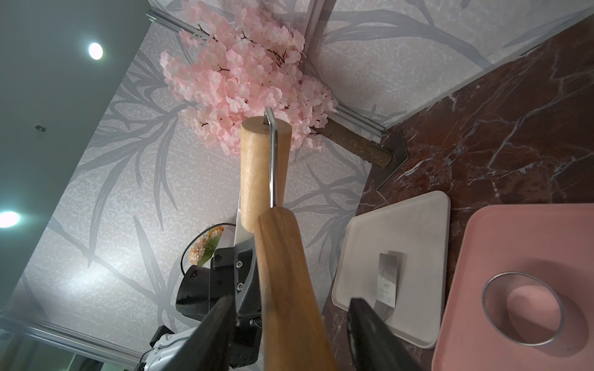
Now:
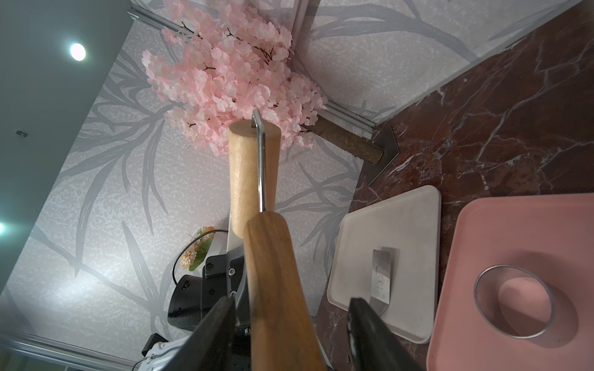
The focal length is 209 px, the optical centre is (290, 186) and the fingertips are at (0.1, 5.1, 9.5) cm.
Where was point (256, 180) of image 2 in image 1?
[267, 176]
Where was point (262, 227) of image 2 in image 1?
[273, 222]
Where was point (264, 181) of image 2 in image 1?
[276, 177]
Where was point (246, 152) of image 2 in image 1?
[257, 149]
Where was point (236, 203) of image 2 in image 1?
[246, 198]
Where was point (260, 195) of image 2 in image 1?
[271, 191]
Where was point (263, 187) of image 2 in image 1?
[274, 183]
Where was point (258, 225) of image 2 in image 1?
[269, 220]
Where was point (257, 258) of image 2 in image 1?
[268, 251]
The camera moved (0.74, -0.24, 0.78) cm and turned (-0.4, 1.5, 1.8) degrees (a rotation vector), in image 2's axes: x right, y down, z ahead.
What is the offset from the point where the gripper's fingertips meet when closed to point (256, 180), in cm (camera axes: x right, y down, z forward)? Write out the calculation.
Same point in image 1: (267, 176)
Lens distortion: small
Without the rotation = (267, 176) rotated by (0.4, -1.5, -1.8) degrees = (261, 175)
Shift in x = 261 - 256 = 5 px, too small to triangulate
Depth by eye ~ 15.8 cm
Right of the camera = (x - centre x) * depth / focal length = (256 - 290) * 15.8 / 209 = -2.6 cm
Down from the camera = (y - centre y) * depth / focal length = (180 - 186) * 15.8 / 209 = -0.5 cm
From the fingertips = (right, down, depth) - fingertips = (-2.6, -0.5, 15.8) - (0.1, 5.1, 9.5) = (-2.7, -5.6, 6.3) cm
Between the fingers? no
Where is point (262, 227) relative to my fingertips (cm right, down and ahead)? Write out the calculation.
Same point in image 1: (273, 222)
Lens distortion: small
Without the rotation = (273, 222) rotated by (0.4, -1.5, -1.8) degrees = (269, 221)
Shift in x = 269 - 262 = 7 px, too small to triangulate
Depth by eye ~ 11.7 cm
Right of the camera = (x - centre x) * depth / focal length = (262 - 290) * 11.7 / 209 = -1.6 cm
Down from the camera = (y - centre y) * depth / focal length = (227 - 186) * 11.7 / 209 = 2.3 cm
From the fingertips = (right, down, depth) - fingertips = (-1.6, 2.3, 11.7) - (0.1, 5.1, 9.5) = (-1.7, -2.8, 2.2) cm
Between the fingers? no
